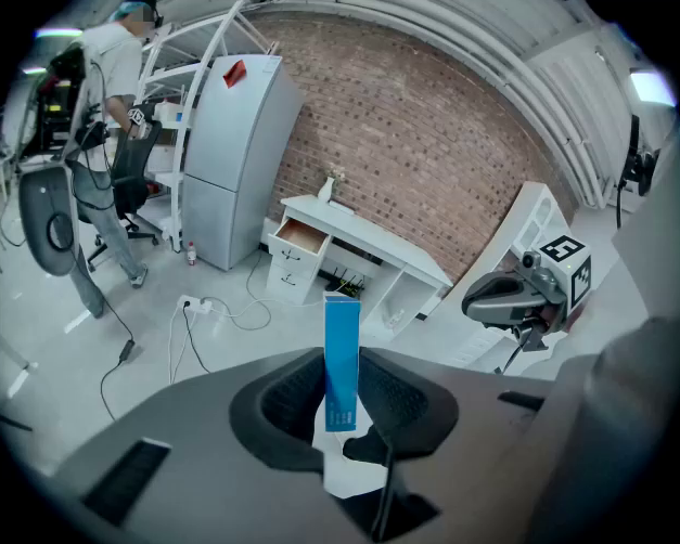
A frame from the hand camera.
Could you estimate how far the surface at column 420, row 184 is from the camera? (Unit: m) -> 1.33 m
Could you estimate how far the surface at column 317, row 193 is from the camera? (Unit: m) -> 1.48 m
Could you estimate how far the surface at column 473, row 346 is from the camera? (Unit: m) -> 1.28 m
